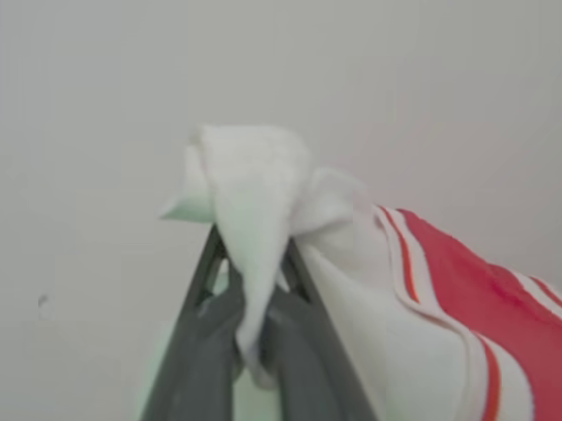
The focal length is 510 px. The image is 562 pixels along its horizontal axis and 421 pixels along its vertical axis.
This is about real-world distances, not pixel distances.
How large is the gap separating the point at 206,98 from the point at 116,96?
5.1 cm

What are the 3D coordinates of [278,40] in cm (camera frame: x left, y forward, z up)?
(0.1, 28.3, 9.7)

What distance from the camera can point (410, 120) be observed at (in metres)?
0.293

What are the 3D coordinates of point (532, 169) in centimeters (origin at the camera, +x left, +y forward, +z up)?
(-15.0, 31.1, 2.5)

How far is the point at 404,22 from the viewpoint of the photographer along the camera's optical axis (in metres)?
0.292

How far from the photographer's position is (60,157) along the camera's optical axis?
0.277 meters

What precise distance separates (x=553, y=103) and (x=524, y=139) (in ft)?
0.096

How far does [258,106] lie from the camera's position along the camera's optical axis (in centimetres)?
27.8

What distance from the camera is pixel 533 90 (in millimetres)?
304

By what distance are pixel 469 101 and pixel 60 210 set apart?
0.244 metres

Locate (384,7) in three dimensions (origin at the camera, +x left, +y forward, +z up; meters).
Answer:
(-0.061, 0.291, 0.119)

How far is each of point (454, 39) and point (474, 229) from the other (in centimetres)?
11.2

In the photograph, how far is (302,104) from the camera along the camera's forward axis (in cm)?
28.2

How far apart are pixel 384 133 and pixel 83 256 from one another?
18.8cm

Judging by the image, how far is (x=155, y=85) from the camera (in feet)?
0.907

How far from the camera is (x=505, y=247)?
0.314 m

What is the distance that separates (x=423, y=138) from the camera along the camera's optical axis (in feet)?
0.968

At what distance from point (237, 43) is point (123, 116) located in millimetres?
76
